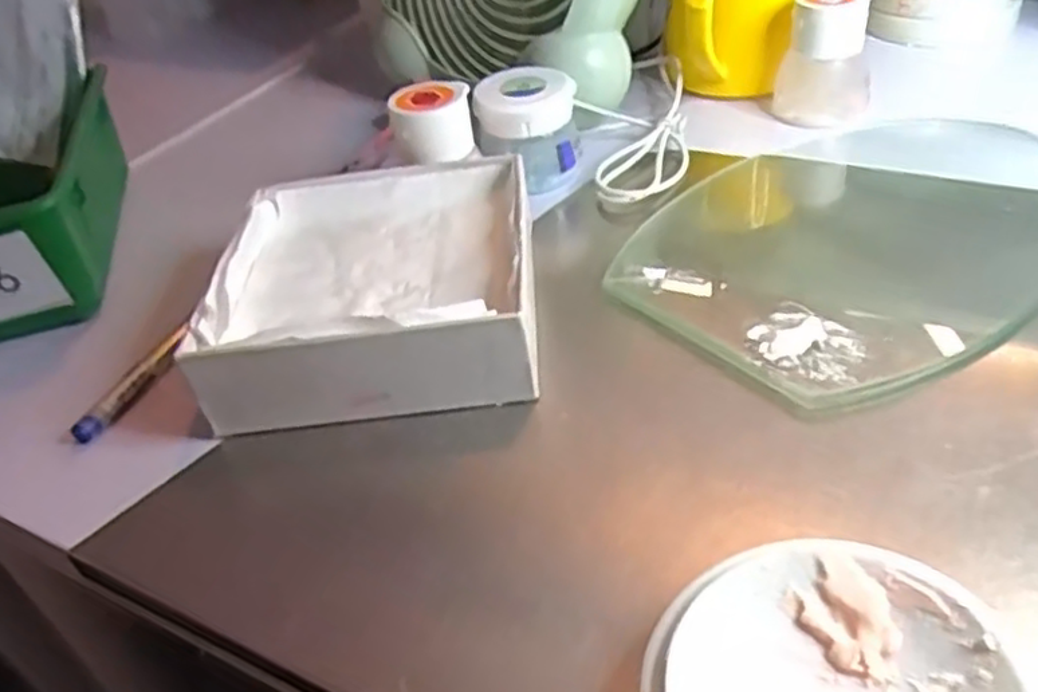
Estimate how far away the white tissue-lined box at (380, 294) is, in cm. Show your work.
Edge pixels: (174, 356), (535, 315)
Actual size ≈ 15.2 cm
Size in the image = sqrt((535 - 174)^2 + (356 - 315)^2) = 363 px
Focal length ≈ 850 px
Depth = focal length * actual size / size in the image = 850 * 15.2 / 363 = 35.6 cm
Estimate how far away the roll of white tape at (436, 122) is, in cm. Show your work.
Edge pixels: (388, 122), (472, 122)
Actual size ≈ 3.9 cm
Size in the image = 472 - 388 = 84 px
Depth = focal length * actual size / size in the image = 850 * 3.9 / 84 = 39.5 cm
